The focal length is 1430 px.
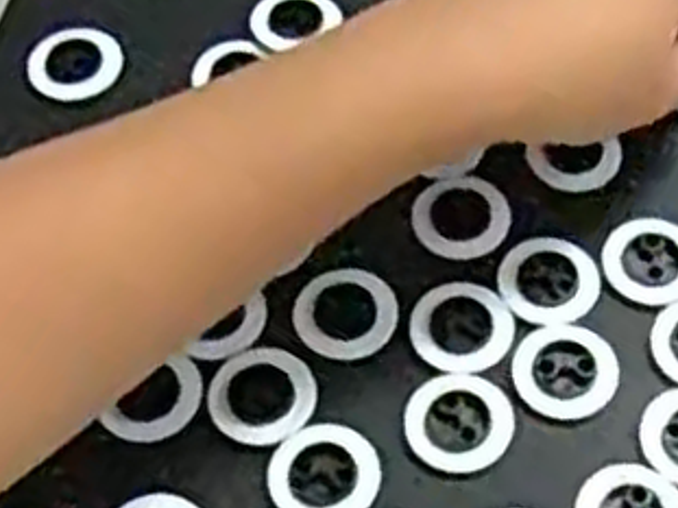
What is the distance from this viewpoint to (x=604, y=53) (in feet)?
1.20

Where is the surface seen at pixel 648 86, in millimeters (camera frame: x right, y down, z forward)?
(83, -45, 380)

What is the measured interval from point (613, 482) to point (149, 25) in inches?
8.25

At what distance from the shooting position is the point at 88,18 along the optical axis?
0.47 meters

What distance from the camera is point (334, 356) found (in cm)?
39.4

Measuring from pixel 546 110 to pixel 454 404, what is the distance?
82mm

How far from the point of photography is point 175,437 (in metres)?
0.38

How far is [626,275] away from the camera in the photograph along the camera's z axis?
1.313ft

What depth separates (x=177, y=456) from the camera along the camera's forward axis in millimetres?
381

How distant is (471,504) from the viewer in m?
0.37

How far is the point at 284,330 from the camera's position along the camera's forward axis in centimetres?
39.9

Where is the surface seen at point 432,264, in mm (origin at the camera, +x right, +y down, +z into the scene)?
(27, 3, 406)

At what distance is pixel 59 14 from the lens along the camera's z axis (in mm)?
467

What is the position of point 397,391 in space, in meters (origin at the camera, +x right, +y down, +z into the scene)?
(0.016, 0.037, 0.386)

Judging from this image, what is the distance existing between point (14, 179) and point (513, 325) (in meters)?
0.15
